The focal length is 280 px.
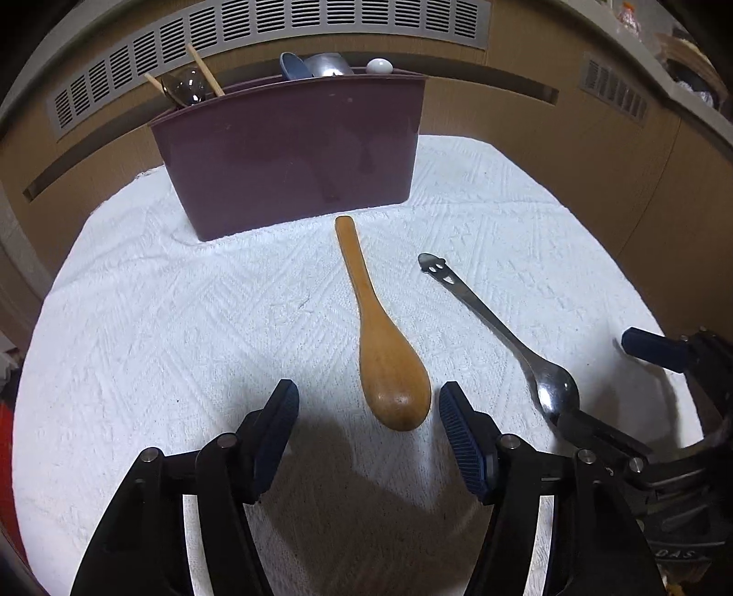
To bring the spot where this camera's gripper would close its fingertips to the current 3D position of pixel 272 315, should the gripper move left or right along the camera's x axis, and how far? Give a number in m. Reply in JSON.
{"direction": "left", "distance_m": 0.052}

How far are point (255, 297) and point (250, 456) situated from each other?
0.360 feet

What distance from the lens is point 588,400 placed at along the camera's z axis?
0.382 ft

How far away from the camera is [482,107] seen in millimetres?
290

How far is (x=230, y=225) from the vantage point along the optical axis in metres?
0.183

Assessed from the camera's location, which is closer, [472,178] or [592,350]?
[592,350]

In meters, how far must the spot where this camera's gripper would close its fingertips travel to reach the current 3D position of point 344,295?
0.052

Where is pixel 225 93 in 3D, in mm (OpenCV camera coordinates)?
(-115, -175, 155)

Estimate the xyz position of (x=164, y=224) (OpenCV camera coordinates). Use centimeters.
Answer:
(-19.0, -8.0, 20.4)

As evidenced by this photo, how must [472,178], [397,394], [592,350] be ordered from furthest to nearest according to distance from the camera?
[472,178], [592,350], [397,394]

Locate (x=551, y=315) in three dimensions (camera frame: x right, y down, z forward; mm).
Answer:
(116, 3, 151)

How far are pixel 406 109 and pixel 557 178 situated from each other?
0.430m

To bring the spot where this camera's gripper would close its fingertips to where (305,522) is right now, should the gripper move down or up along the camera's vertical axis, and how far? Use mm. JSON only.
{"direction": "down", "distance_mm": 51}

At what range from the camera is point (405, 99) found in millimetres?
145

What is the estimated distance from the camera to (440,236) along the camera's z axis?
19.0cm

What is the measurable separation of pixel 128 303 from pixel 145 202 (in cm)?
16.6

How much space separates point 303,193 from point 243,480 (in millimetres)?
179

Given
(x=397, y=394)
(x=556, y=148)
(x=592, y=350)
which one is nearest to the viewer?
(x=397, y=394)

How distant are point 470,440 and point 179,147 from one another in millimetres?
208

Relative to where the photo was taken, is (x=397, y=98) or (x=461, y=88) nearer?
(x=397, y=98)

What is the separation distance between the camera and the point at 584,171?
1.278 ft

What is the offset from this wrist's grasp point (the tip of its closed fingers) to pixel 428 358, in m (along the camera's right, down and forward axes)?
(0.030, -0.011, 0.004)

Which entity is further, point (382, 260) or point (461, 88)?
point (461, 88)

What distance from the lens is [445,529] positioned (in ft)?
0.280

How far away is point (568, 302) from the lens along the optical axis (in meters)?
0.158

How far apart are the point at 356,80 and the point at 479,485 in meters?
0.202

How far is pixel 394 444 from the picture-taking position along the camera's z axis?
0.110 meters
